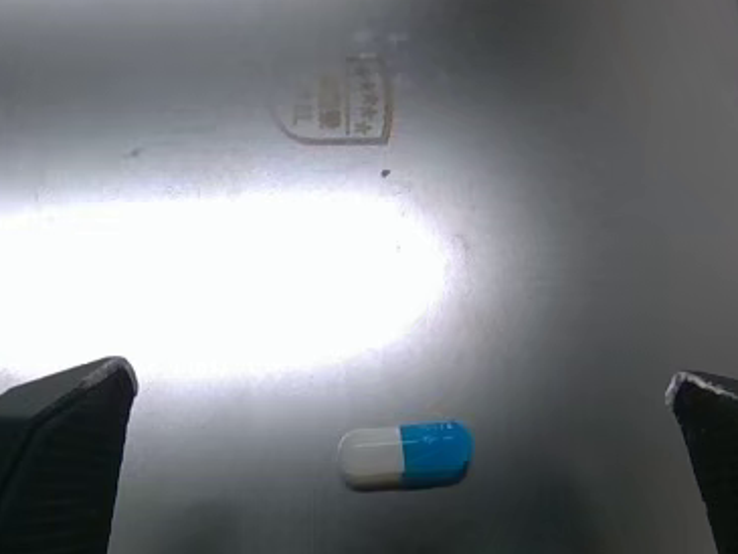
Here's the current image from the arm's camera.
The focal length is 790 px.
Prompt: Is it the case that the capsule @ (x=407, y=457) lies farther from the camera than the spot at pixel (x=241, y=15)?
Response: No.

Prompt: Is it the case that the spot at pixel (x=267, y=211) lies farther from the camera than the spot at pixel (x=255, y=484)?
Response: Yes.

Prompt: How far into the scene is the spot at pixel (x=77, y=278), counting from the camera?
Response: It's about 13.6cm away.

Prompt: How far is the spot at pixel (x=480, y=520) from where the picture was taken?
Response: 12.1cm or so.

